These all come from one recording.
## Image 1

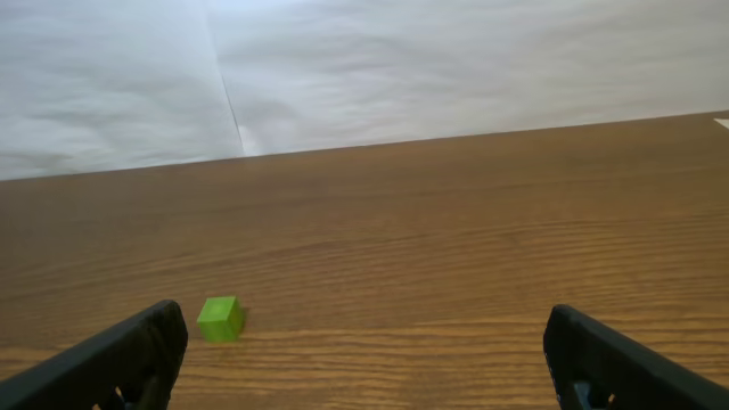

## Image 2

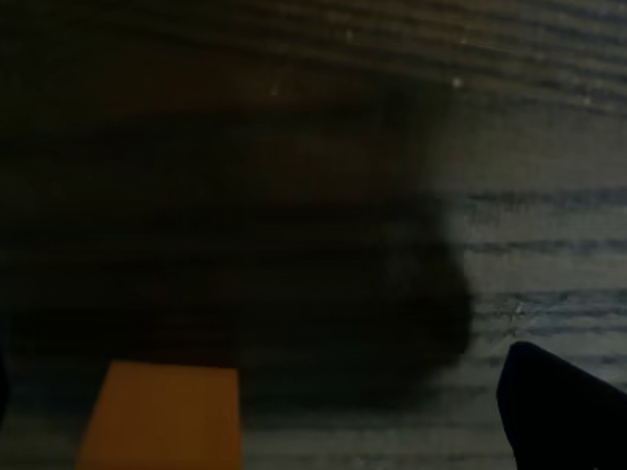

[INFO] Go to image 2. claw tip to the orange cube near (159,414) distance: 1.7 cm
